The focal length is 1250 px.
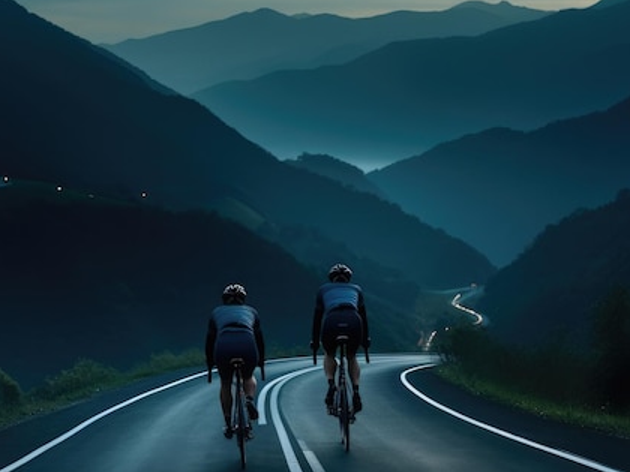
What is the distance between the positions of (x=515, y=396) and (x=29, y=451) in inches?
553

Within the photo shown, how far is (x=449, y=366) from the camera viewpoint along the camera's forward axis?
149ft

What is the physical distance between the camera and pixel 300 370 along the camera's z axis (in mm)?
46051

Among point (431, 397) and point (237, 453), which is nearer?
point (237, 453)

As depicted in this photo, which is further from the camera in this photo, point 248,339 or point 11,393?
point 11,393

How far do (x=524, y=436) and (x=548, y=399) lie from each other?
12.6 m

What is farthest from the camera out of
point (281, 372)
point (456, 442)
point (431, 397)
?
point (281, 372)

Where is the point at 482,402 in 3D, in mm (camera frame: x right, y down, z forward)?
(3647, 3636, 27634)

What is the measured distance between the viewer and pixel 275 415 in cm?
2444

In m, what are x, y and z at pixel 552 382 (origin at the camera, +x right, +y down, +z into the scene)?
(6.53, 4.04, 34.86)

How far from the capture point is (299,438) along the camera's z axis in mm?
19468

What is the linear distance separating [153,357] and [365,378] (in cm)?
1735

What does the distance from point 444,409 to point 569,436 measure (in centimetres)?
672

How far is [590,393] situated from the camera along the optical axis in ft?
106

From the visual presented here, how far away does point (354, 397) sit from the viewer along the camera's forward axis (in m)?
17.0

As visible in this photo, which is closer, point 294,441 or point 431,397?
point 294,441

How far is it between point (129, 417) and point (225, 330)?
32.9ft

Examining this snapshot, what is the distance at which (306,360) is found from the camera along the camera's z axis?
187ft

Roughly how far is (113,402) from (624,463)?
16.6m

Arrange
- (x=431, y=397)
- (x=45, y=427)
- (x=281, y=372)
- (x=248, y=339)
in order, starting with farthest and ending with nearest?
(x=281, y=372), (x=431, y=397), (x=45, y=427), (x=248, y=339)

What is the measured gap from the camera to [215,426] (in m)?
22.2

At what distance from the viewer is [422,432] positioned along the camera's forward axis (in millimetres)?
20131

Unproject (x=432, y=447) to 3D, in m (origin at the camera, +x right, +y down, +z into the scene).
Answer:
(1.64, 2.95, 17.61)
